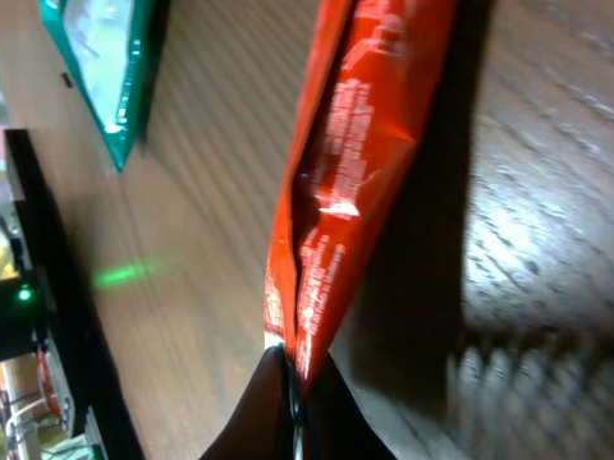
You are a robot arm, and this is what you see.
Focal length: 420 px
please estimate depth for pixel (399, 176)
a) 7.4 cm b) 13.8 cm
a
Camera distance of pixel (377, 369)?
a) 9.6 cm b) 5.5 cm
a
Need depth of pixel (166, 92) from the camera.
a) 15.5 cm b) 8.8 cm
a
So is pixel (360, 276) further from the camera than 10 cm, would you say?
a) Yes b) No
b
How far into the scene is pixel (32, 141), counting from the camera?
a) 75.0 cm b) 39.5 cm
b
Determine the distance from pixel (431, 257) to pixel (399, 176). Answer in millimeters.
18 mm
